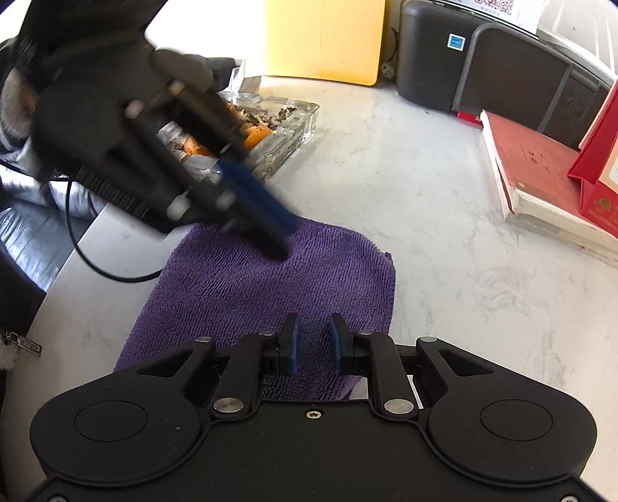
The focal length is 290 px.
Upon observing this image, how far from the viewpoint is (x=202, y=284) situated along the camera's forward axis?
155 mm

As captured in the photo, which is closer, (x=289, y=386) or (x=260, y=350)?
(x=260, y=350)

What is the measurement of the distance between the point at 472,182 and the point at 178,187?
0.874 ft

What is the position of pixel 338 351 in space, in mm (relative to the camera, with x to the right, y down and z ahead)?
(9, 36, 101)

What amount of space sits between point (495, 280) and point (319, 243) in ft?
0.460

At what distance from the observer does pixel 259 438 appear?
0.047m

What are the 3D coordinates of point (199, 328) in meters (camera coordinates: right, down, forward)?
(-0.061, 0.039, 0.141)

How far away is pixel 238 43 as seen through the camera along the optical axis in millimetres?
559

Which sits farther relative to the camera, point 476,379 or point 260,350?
point 260,350

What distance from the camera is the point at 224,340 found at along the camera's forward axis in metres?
0.138

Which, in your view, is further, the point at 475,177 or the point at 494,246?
the point at 475,177

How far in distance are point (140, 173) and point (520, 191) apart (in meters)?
0.279

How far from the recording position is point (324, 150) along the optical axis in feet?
0.908

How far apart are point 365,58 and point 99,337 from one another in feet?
1.493

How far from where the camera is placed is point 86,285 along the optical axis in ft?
0.589

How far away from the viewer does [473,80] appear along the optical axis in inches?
10.72

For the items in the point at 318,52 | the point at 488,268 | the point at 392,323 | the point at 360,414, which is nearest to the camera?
the point at 360,414

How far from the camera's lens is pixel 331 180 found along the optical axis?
0.820 ft

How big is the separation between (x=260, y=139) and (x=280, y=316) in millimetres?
170

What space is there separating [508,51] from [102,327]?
0.488 metres

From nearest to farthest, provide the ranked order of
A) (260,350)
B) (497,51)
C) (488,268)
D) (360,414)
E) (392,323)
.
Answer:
(360,414)
(260,350)
(392,323)
(488,268)
(497,51)

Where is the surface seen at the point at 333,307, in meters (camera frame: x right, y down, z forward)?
(0.011, 0.028, 0.152)

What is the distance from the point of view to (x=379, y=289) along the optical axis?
16.1 centimetres
